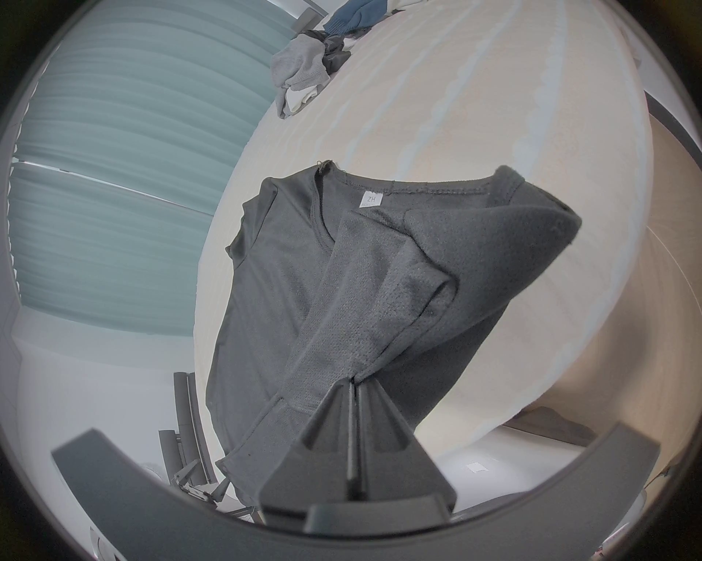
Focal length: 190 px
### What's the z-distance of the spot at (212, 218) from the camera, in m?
~1.320 meters.

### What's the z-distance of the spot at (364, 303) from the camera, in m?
~0.101 meters.

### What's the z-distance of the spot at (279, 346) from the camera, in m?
~0.188 meters.

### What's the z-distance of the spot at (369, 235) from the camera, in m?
~0.110 meters.

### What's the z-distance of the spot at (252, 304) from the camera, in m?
~0.256 meters.

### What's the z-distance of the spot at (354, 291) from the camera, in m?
~0.106 meters.

